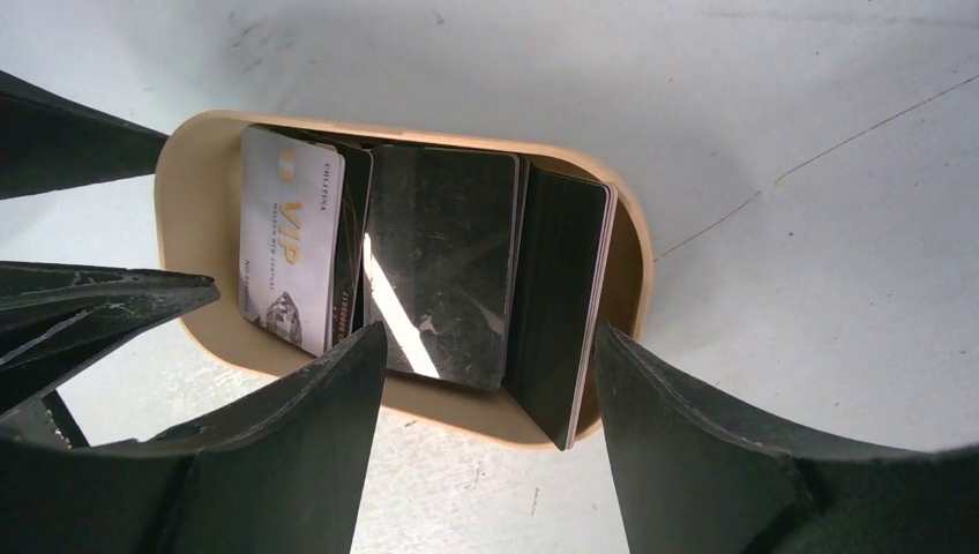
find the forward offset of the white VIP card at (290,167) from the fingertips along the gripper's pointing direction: 7.3 cm.
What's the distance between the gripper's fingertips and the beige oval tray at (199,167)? 14.3 cm.
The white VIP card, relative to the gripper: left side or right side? Left.
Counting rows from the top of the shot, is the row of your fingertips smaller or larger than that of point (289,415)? Smaller.
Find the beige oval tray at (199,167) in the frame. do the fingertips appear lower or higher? Lower.
